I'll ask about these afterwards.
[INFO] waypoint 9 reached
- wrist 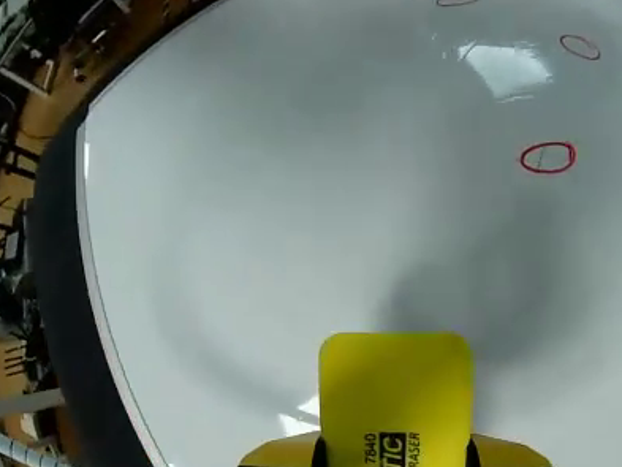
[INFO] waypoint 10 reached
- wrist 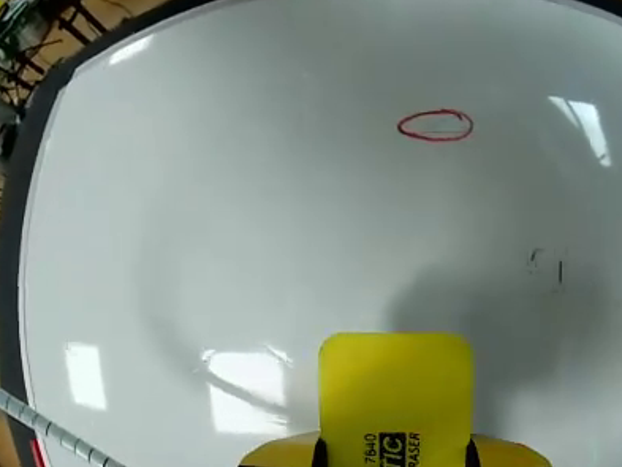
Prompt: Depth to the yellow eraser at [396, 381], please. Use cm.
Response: 8.3 centimeters

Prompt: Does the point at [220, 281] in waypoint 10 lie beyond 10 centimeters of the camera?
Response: Yes

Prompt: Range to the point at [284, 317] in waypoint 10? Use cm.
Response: 16.9 centimeters

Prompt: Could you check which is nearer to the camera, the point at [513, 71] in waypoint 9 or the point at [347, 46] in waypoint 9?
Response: The point at [513, 71] in waypoint 9

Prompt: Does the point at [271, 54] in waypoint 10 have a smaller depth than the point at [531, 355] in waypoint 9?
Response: No

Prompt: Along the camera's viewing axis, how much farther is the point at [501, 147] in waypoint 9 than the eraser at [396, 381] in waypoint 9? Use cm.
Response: 8.4 centimeters

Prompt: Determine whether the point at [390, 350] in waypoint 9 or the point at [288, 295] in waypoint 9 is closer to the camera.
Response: The point at [390, 350] in waypoint 9

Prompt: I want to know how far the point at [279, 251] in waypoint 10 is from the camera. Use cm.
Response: 17.7 centimeters

